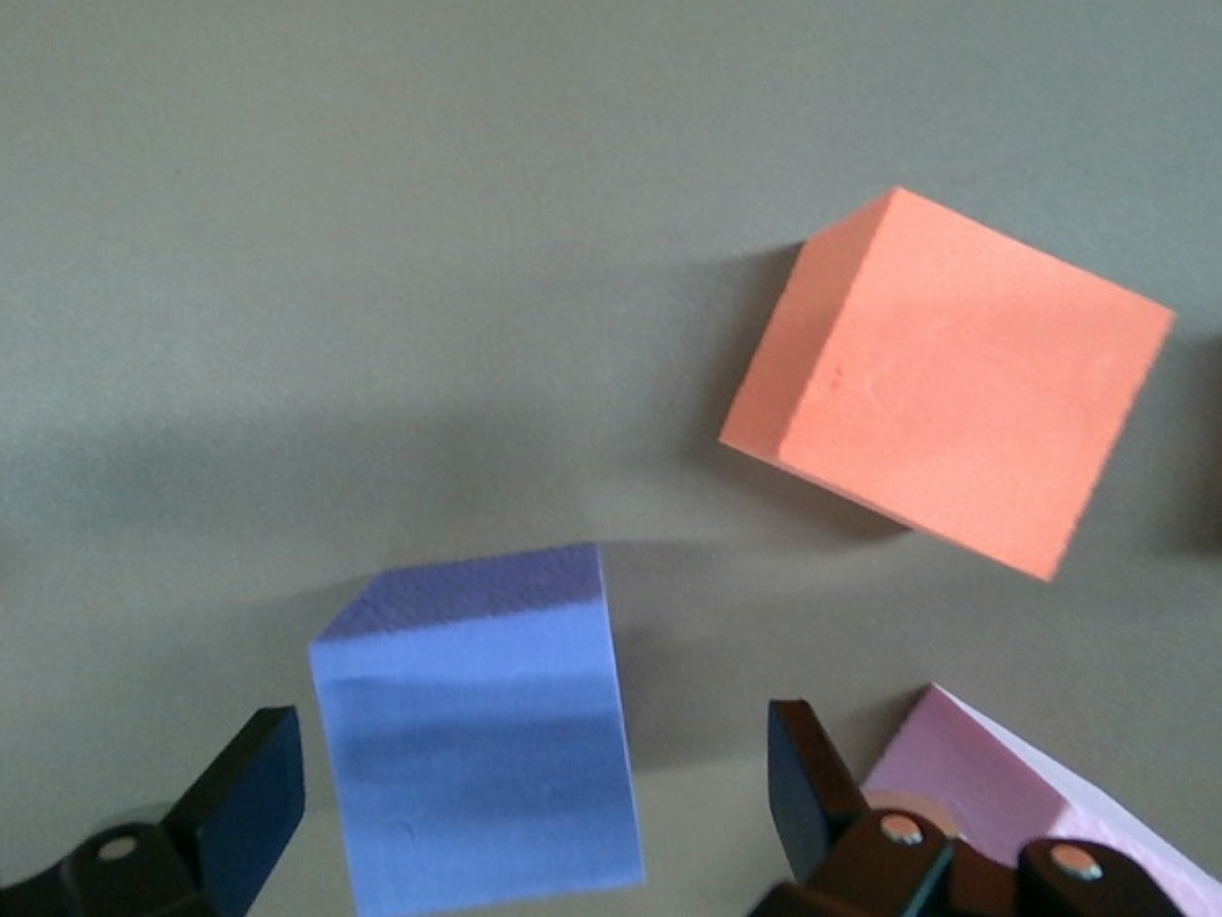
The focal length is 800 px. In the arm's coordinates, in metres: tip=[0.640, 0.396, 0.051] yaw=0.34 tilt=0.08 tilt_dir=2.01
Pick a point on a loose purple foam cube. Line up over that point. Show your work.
Loose purple foam cube: pixel (475, 744)
Going straight down, the gripper lands at: (535, 717)
Offset right in the image ≈ -0.012 m
Offset up in the image ≈ -0.003 m
Image right, in the arm's axes = (cos(yaw), sin(yaw)) = (cos(0.34), sin(0.34)) = (0.943, 0.333)
Image up, in the arm's axes = (-sin(yaw), cos(yaw)) = (-0.333, 0.943)
Move = offset right × image right + offset up × image up = -0.012 × (0.943, 0.333) + (-0.003) × (-0.333, 0.943) = (-0.010, -0.007) m
Goal = tip + move = (0.640, 0.396) + (-0.010, -0.007) = (0.630, 0.389) m
Distance to move = √((-0.010)² + (-0.007)²) = 0.012 m
Lined up before the move (within 0.02 m)? 0.012 < 0.02, so yes
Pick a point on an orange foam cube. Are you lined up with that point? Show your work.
Orange foam cube: pixel (946, 406)
Going straight down, the gripper lands at: (535, 717)
Offset right in the image ≈ 0.083 m
Offset up in the image ≈ 0.063 m
Image right, in the arm's axes = (cos(yaw), sin(yaw)) = (cos(0.34), sin(0.34)) = (0.943, 0.333)
Image up, in the arm's axes = (-sin(yaw), cos(yaw)) = (-0.333, 0.943)
Move = offset right × image right + offset up × image up = 0.083 × (0.943, 0.333) + 0.063 × (-0.333, 0.943) = (0.057, 0.087) m
Goal = tip + move = (0.640, 0.396) + (0.057, 0.087) = (0.697, 0.483) m
Distance to move = √(0.057² + 0.087²) = 0.104 m
Lined up (within 0.02 m)? 0.104 ≥ 0.02, so no
